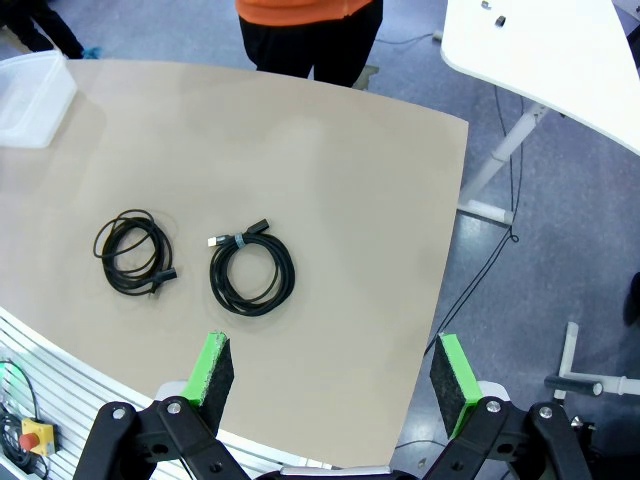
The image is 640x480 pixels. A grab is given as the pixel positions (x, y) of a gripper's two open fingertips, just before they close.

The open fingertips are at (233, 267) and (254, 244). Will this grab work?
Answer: No

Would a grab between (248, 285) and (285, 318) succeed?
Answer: Yes

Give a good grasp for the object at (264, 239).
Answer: [[262, 259], [282, 235]]

